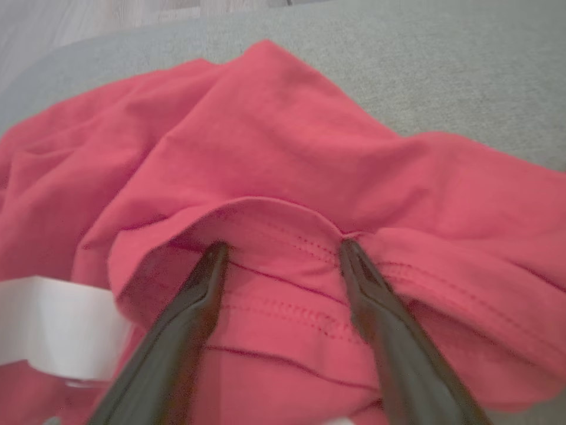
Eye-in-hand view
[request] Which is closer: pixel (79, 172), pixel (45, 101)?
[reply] In the comparison between pixel (79, 172) and pixel (45, 101), the closer to the camera is pixel (79, 172).
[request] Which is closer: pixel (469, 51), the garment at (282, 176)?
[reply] In the comparison between pixel (469, 51) and the garment at (282, 176), the closer to the camera is the garment at (282, 176).
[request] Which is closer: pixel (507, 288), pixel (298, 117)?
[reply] In the comparison between pixel (507, 288) and pixel (298, 117), the closer to the camera is pixel (507, 288).
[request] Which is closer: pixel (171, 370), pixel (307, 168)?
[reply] In the comparison between pixel (171, 370) and pixel (307, 168), the closer to the camera is pixel (171, 370).
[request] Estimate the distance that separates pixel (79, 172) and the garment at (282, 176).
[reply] A straight line from pixel (79, 172) to the garment at (282, 176) would be 0.068 meters long.
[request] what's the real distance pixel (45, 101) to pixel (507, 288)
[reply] Straight-line distance, pixel (45, 101) to pixel (507, 288): 0.256 meters.
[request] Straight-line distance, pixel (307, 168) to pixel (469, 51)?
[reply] Between pixel (307, 168) and pixel (469, 51), the distance is 0.163 meters.
